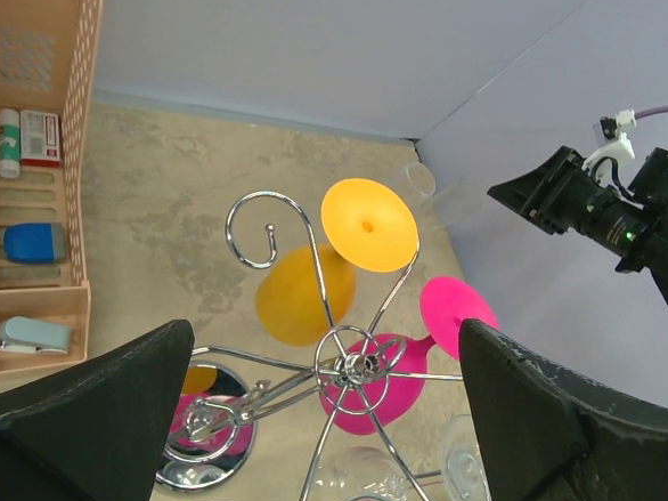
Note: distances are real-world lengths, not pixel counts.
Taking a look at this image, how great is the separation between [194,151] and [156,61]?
0.429ft

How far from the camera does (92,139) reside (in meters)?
0.591

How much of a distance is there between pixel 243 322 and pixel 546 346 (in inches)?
23.00

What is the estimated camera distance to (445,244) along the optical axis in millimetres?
928

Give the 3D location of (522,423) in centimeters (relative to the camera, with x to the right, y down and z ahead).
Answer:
(4.1, 3.7, 9.3)

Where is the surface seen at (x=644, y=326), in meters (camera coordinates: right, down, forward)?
(0.510, 0.125, 0.702)

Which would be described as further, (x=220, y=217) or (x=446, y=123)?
(x=446, y=123)

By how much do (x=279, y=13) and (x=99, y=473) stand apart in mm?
638

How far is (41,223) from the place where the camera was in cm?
49.0

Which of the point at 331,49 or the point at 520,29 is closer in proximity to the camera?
the point at 331,49

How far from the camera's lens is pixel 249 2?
582 mm

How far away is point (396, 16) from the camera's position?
67.5 centimetres

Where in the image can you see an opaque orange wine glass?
(369,225)

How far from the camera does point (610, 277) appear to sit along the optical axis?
29.13 inches

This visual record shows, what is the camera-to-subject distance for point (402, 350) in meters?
0.247

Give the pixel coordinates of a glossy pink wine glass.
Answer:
[457, 313]

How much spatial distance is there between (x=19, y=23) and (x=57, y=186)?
17.4 cm

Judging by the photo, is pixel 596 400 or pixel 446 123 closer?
pixel 596 400

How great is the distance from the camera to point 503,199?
599mm
